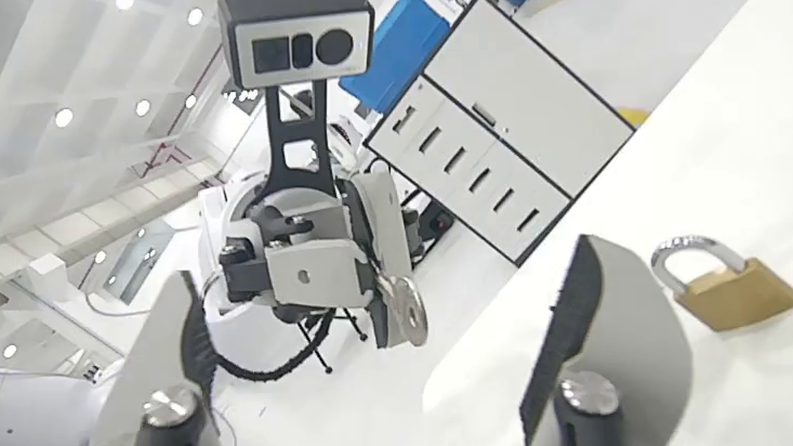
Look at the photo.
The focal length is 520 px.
Operator: What would a ruler say the brass padlock near x=735, y=290 is, lengthwise?
Robot: 64 mm
Operator: Need depth of the brass padlock near x=735, y=290 from the camera.
Robot: 246 mm
